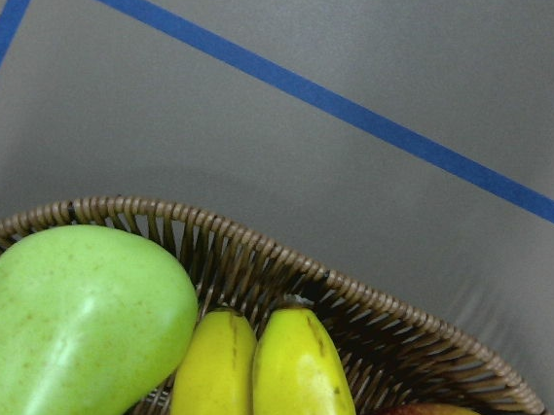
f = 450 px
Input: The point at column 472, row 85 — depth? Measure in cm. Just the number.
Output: 22
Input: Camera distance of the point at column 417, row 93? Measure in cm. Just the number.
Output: 22
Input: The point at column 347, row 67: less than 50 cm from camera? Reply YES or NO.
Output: YES
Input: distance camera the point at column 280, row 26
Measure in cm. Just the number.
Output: 22
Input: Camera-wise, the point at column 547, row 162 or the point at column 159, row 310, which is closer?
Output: point at column 159, row 310
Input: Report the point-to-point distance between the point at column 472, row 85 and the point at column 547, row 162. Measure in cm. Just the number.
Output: 5
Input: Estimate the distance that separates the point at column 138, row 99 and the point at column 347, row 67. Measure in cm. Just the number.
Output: 10
